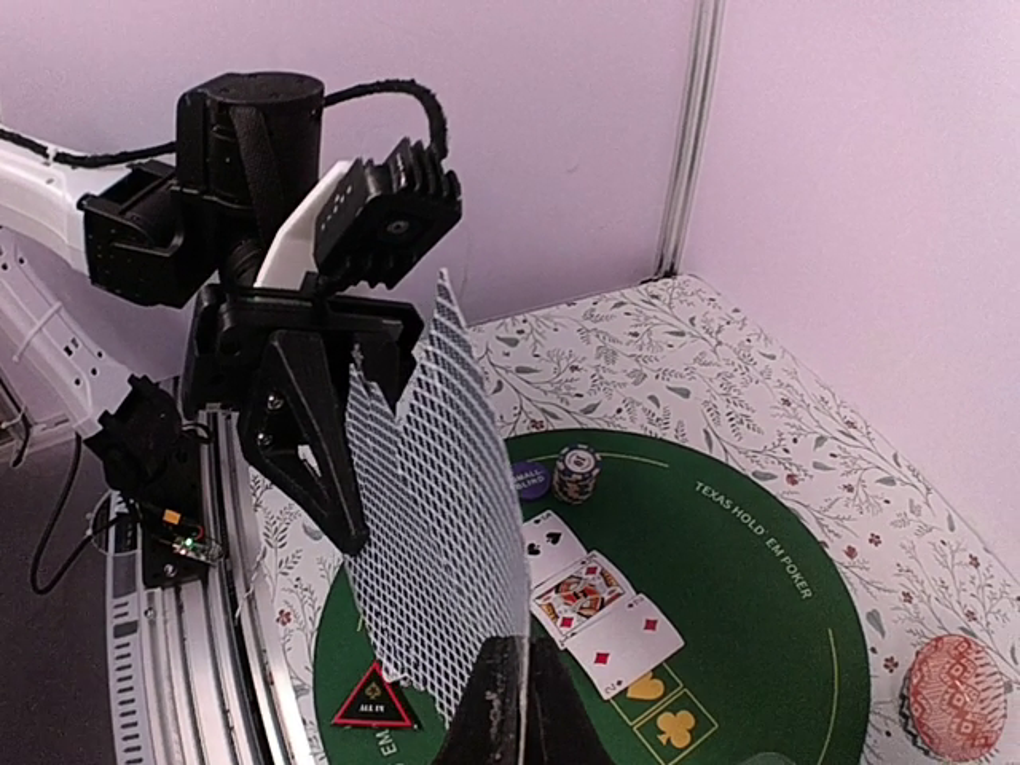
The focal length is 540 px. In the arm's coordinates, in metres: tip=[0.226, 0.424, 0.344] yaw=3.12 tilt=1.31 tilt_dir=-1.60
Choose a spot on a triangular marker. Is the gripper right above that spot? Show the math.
Triangular marker: at (376, 705)
Where the gripper would land: below the image
Error right in the image ≈ -0.102 m
Error up in the image ≈ 0.075 m
Image right, in the arm's axes = (cos(yaw), sin(yaw)) = (cos(3.12), sin(3.12)) = (-1.000, 0.022)
Image up, in the arm's axes = (-sin(yaw), cos(yaw)) = (-0.022, -1.000)
Move = error right * image right + error up * image up = -0.102 * (-1.000, 0.022) + 0.075 * (-0.022, -1.000) = (0.100, -0.077) m
New position = tip + move = (0.226, 0.424) + (0.100, -0.077) = (0.326, 0.347) m
Length of the move = sqrt(0.100^2 + (-0.077)^2) = 0.126 m
Lined up (within 0.02 m)? 0.126 >= 0.02, so no
